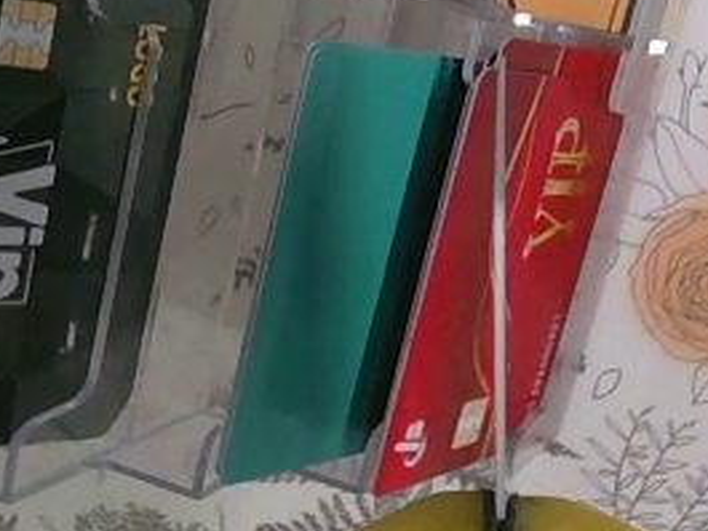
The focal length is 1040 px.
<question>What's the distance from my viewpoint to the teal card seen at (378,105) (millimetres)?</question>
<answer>It's about 183 mm away.</answer>
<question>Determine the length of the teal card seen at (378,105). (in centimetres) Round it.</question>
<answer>Maybe 8 cm.</answer>
